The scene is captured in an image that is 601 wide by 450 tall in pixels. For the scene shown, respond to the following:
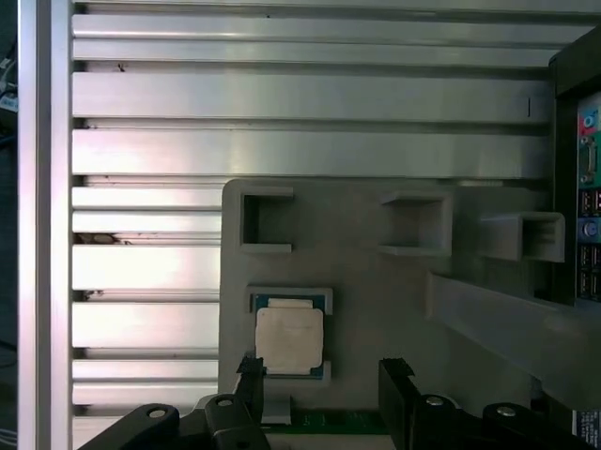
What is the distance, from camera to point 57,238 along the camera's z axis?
0.25m

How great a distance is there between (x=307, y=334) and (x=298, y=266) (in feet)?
0.15

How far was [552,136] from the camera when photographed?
24.8cm

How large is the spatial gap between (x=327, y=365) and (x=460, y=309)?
0.09m

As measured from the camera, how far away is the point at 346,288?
0.830ft

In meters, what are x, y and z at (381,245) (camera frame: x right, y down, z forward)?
(0.055, 0.010, 0.251)

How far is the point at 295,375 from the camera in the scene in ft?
0.79

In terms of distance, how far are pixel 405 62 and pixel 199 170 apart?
16.3 cm

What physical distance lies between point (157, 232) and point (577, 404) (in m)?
0.24

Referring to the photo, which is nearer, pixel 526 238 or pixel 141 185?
pixel 526 238

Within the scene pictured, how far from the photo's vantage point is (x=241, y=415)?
3.85 inches

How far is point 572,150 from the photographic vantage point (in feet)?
0.80

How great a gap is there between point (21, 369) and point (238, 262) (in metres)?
0.17

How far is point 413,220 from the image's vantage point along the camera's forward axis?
0.830 feet

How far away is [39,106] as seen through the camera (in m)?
0.25

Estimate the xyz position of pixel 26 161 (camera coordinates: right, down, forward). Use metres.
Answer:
(-0.187, -0.046, 0.250)

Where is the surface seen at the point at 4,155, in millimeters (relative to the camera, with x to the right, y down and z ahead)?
(-850, -214, 1054)

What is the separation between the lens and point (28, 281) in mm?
251

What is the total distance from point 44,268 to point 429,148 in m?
0.28
